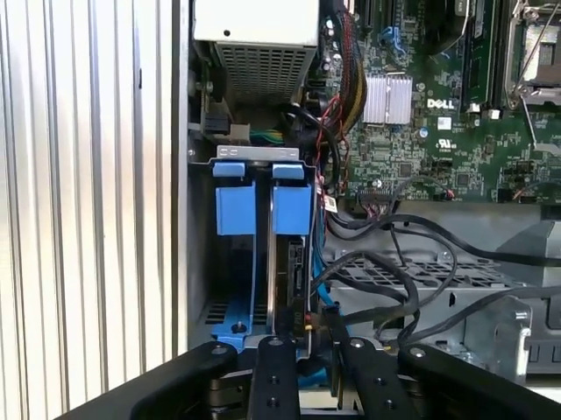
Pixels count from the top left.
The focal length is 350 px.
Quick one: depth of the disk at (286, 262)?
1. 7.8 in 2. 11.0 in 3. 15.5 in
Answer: 1
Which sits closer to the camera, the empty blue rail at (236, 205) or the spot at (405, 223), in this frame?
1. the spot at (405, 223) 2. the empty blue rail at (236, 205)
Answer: 2
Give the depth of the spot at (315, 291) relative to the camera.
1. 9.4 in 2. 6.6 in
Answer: 1
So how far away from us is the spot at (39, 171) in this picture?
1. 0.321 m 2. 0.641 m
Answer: 1
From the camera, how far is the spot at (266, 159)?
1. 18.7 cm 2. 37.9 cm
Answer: 1
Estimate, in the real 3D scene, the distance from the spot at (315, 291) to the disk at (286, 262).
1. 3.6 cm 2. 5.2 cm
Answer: 2
